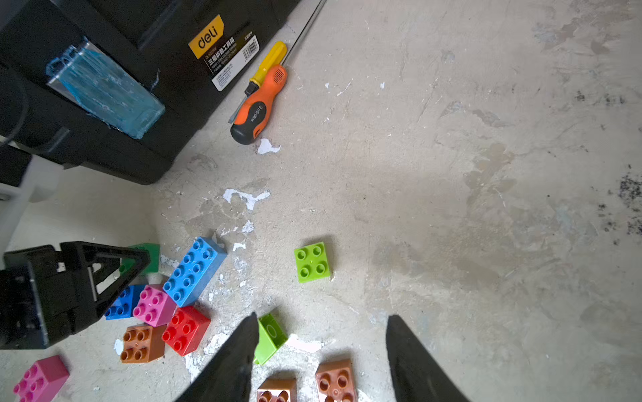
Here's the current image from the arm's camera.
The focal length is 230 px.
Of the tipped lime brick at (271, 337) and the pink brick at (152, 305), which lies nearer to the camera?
the tipped lime brick
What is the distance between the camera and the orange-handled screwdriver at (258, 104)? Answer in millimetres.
about 273 millimetres
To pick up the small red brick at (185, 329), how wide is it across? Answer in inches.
about 1.4 inches
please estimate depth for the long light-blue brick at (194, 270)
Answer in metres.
about 0.240 metres
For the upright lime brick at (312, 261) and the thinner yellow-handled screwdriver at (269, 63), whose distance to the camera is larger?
the thinner yellow-handled screwdriver
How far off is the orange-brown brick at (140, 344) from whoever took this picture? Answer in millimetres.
about 233 millimetres
